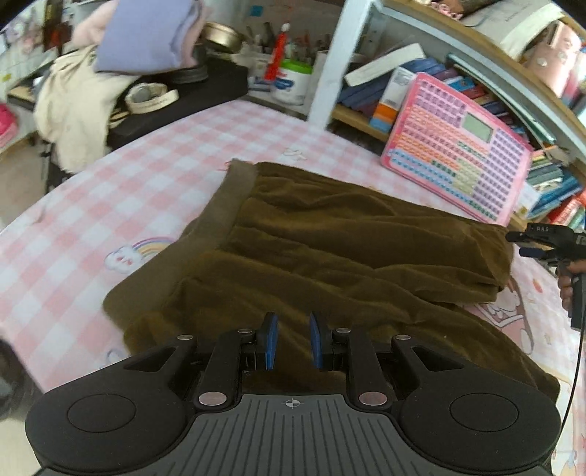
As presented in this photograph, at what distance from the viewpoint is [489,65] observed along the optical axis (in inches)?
14.52

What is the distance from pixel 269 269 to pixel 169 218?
0.421ft

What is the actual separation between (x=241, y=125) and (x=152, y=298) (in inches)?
14.30

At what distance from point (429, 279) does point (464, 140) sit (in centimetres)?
35.5

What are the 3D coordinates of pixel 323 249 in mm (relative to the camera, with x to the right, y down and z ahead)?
(28, -3, 257)

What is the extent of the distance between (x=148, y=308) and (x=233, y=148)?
0.284m

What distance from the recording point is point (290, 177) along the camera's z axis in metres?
0.299

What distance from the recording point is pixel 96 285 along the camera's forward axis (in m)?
0.189

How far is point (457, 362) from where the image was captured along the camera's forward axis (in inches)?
2.77

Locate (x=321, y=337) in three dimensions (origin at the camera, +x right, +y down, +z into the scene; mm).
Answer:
(11, 33, 105)

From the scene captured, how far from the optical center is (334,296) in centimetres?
21.0

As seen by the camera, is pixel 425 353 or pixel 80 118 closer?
pixel 425 353

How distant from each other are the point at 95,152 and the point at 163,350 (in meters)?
0.423

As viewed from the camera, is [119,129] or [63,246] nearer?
[63,246]

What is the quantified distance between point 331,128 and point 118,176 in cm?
42.8

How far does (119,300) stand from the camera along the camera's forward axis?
0.170 m

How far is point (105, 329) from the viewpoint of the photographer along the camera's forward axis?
16.9cm

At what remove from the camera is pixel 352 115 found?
1.683 feet

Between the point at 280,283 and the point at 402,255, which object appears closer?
the point at 280,283

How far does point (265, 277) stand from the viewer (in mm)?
207

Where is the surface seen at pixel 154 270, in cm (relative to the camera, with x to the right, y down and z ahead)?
(-10.8, 1.3, 19.4)

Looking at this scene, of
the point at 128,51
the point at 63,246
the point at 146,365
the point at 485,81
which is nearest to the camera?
the point at 146,365

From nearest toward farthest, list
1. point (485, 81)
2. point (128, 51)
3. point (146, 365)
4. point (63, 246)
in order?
point (146, 365), point (63, 246), point (128, 51), point (485, 81)
